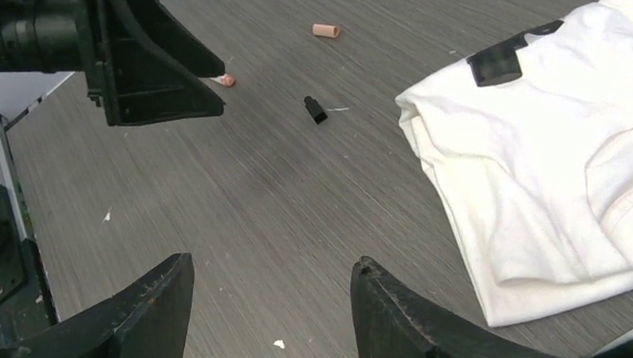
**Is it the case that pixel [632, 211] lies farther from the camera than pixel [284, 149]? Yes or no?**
No

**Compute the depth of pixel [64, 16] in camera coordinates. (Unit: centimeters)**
32.6

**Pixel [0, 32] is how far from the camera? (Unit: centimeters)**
32.2

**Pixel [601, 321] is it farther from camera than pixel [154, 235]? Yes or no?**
No

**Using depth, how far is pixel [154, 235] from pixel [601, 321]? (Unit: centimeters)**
40.3

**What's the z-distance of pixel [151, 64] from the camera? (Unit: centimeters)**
33.6

